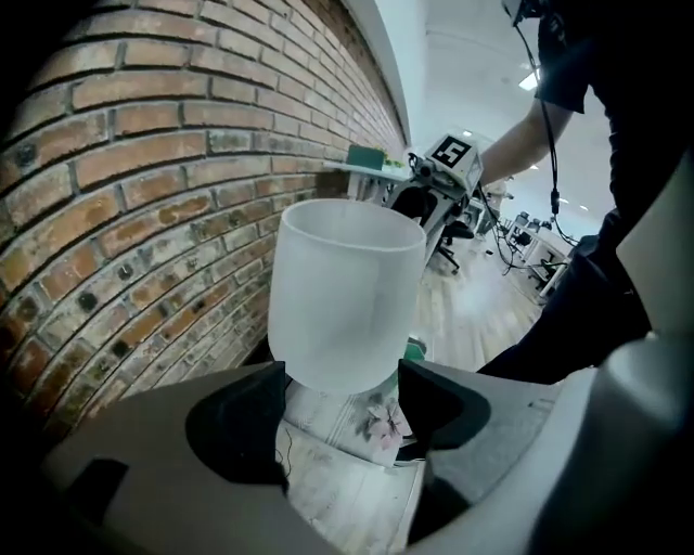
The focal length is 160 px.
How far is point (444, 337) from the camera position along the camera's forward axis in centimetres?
95.7

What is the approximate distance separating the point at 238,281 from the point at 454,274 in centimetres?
191.9

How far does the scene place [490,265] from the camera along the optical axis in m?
2.044

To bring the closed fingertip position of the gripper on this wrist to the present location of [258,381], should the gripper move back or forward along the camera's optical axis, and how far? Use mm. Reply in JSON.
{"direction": "back", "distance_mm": 50}

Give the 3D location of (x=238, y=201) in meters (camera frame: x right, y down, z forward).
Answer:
(-0.267, -0.192, 0.339)

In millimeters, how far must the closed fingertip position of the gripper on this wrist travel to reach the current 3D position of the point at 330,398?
303

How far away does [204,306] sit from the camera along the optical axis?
340 millimetres

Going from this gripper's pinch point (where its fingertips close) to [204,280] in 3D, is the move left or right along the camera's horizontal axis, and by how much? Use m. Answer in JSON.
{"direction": "left", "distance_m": 0.349}

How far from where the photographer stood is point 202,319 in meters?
0.341

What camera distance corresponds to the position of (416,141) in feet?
9.363

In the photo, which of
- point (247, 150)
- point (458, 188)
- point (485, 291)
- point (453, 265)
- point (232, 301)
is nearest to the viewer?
point (458, 188)

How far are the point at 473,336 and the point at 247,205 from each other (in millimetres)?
1453

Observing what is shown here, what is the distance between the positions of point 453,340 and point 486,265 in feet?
6.049

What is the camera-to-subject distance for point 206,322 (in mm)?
357

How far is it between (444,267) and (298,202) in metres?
1.732

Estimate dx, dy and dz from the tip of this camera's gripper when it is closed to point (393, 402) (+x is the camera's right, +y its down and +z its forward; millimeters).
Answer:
(86, 196, 170)

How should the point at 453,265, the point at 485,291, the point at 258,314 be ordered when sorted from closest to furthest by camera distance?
the point at 258,314 → the point at 485,291 → the point at 453,265

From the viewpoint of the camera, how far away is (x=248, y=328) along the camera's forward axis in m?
0.543

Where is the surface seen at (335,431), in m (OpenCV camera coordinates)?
(-0.022, 0.314, 0.265)

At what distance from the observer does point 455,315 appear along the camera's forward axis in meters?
1.126

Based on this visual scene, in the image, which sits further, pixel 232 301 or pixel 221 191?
pixel 232 301

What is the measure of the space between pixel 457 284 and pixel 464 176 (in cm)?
160.5

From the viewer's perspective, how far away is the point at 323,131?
51.0 cm

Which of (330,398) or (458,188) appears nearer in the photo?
(458,188)

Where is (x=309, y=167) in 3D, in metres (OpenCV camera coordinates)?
(-0.139, -0.420, 0.540)

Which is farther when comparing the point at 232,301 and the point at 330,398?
the point at 232,301

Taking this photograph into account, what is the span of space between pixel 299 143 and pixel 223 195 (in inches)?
12.43
